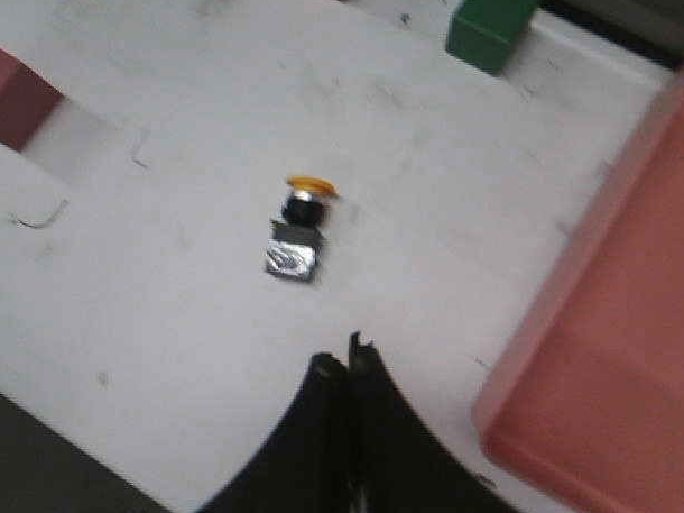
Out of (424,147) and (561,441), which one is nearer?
(561,441)

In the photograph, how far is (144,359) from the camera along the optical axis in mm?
423

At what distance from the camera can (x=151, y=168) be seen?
1.466 ft

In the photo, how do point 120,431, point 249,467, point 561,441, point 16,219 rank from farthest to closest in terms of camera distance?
point 16,219 > point 120,431 > point 561,441 > point 249,467

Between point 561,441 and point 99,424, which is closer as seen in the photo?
point 561,441

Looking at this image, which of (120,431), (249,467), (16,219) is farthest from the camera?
(16,219)

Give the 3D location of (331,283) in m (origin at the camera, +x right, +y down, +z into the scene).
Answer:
(-0.008, 0.021, 0.424)

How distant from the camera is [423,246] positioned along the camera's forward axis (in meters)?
0.42

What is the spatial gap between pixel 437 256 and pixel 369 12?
0.689 ft

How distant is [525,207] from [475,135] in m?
0.07

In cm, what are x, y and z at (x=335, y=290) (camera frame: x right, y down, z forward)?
(-0.5, 2.6, 42.3)

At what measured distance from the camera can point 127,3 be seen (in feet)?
1.55

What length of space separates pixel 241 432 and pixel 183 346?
78mm

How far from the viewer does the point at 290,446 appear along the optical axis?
7.9 cm

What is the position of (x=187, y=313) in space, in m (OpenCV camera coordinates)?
(-0.119, 0.044, 0.427)

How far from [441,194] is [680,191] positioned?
0.562 ft

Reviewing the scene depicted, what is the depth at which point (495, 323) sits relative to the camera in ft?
1.34

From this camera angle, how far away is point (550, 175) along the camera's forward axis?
1.384ft

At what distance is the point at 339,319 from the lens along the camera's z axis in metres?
0.42

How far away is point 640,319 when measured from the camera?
0.40 metres

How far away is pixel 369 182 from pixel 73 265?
243 mm

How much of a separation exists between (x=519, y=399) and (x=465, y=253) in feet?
0.36
